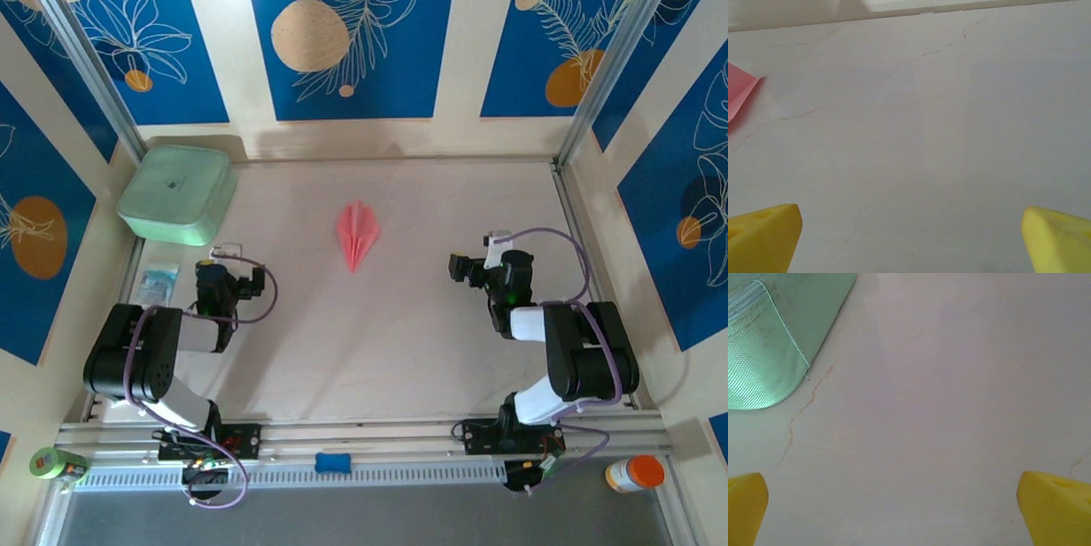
Centering the claw on the box at (746, 322) means moving it 10.1 cm to the left and 4.0 cm up.
In the gripper's forward direction, the gap from the tips to the box at (746, 322) measures 11.0 cm.
